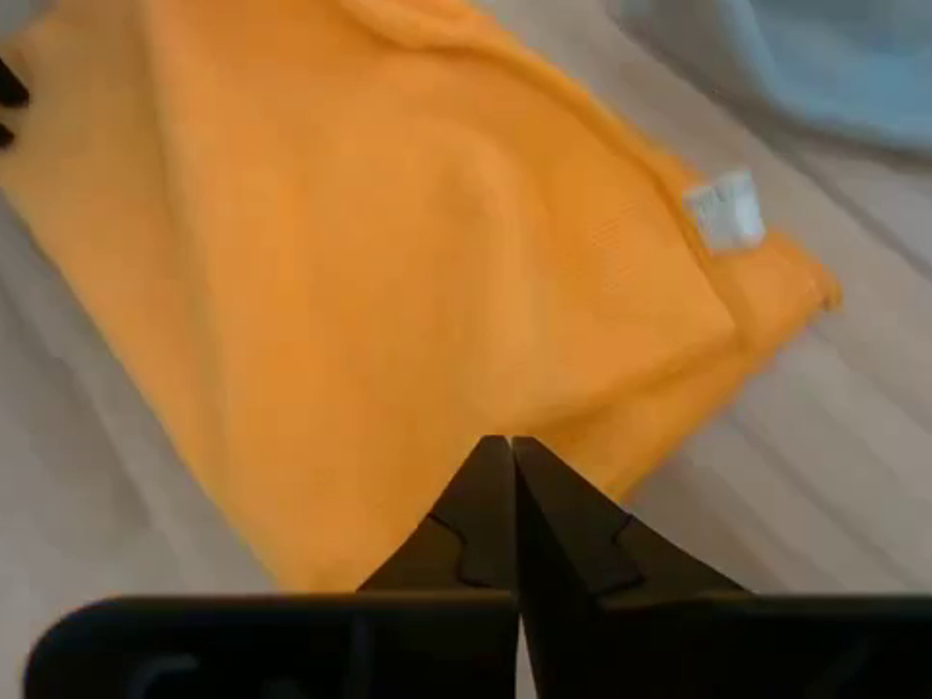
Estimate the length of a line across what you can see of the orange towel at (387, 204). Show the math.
Actual size ≈ 16.9 cm
Edge pixels: (158, 413), (542, 63)
Apparent size = √((542 − 158)² + (413 − 63)²) = 520 px
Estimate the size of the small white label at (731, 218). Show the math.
Actual size ≈ 2.2 cm
Edge pixels: (714, 181), (745, 246)
Apparent size = √((745 − 714)² + (246 − 181)²) = 72 px
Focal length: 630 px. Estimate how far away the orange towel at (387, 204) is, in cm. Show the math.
Depth = focal length × actual size ÷ apparent size = 630 × 16.9 ÷ 520 = 20.5 cm
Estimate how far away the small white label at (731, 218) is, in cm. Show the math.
Depth = focal length × actual size ÷ apparent size = 630 × 2.2 ÷ 72 = 19.2 cm
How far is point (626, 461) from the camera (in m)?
0.180
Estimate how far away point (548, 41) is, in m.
0.231
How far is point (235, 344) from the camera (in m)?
0.193
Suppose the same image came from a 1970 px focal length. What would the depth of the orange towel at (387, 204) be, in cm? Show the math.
Depth = focal length × actual size ÷ apparent size = 1970 × 16.9 ÷ 520 = 64.0 cm
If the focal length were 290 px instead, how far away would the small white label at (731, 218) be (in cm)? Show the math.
Depth = focal length × actual size ÷ apparent size = 290 × 2.2 ÷ 72 = 8.9 cm
